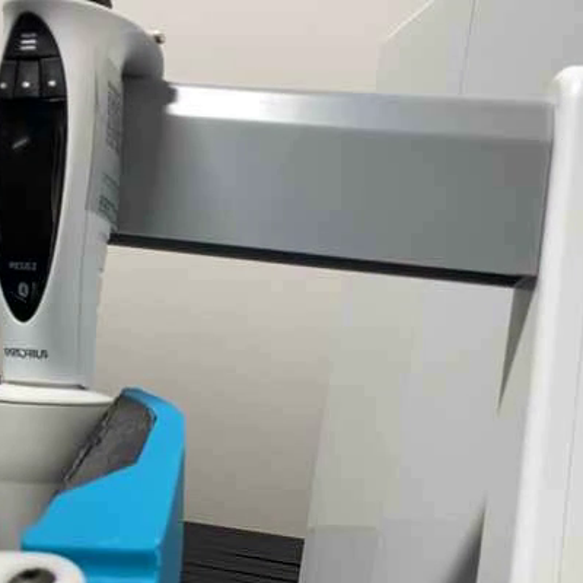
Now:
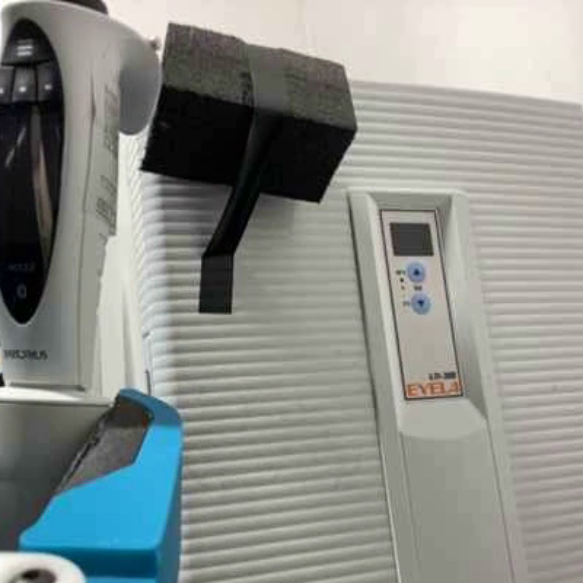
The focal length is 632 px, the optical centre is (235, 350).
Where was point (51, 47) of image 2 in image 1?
moved
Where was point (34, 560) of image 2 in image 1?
on the gripper
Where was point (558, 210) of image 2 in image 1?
out of view
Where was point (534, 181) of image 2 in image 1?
out of view
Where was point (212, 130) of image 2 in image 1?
out of view
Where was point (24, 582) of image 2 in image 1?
on the gripper
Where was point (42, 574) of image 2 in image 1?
on the gripper
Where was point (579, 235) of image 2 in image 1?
out of view
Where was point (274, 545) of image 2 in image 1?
out of view
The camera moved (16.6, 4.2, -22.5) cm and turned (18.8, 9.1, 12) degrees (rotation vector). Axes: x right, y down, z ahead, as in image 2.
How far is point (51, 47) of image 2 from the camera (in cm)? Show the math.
Same point in image 1: it moved, so can't triangulate
Depth by eye ~ 11.4 cm
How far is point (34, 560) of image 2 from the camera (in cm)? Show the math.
Same point in image 1: it moves with the camera, so can't triangulate
Depth by eye ~ 6.8 cm
